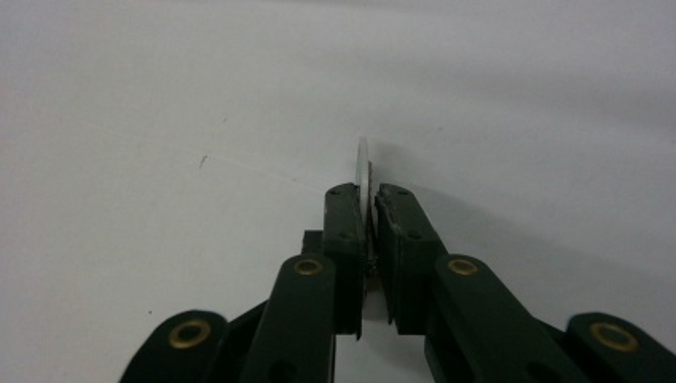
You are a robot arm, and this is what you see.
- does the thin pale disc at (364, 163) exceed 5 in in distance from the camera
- no
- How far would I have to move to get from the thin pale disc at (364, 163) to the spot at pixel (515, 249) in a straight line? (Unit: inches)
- roughly 2.1 in
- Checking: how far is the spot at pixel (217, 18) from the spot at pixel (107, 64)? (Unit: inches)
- Somewhere around 2.5 in.
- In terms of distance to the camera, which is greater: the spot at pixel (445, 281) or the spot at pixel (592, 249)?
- That would be the spot at pixel (592, 249).
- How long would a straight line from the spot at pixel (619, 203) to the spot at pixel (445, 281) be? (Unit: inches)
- Best guess: 2.7 in.
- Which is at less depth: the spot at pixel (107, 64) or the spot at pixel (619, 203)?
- I'd say the spot at pixel (619, 203).
